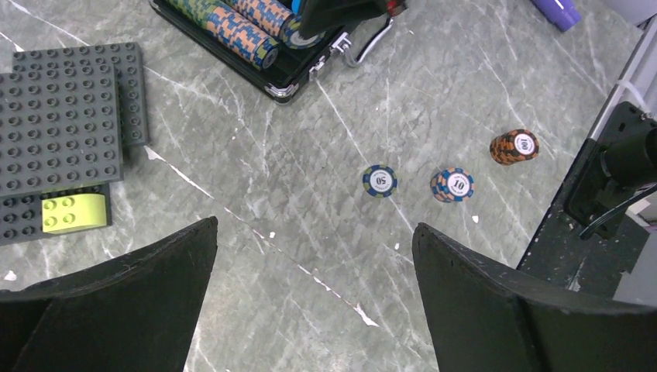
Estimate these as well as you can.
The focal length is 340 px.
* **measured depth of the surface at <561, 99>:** 18 inches.
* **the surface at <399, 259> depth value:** 15 inches.
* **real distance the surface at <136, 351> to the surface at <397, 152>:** 14 inches.
